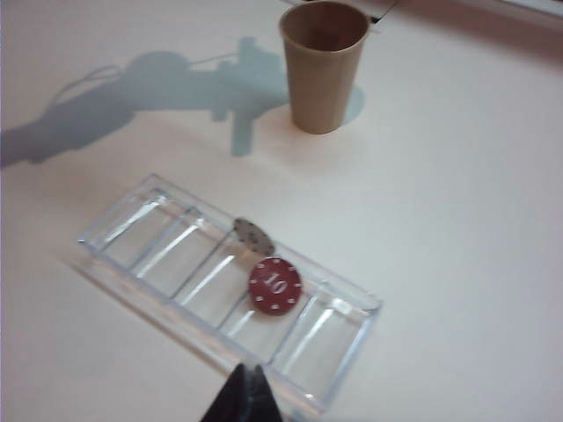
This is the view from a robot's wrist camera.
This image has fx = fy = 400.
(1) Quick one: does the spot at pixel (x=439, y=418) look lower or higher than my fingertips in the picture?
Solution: lower
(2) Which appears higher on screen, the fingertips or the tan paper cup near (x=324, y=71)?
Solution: the tan paper cup near (x=324, y=71)
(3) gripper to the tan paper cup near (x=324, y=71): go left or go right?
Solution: right
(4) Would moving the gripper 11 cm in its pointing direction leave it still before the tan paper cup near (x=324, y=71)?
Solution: yes
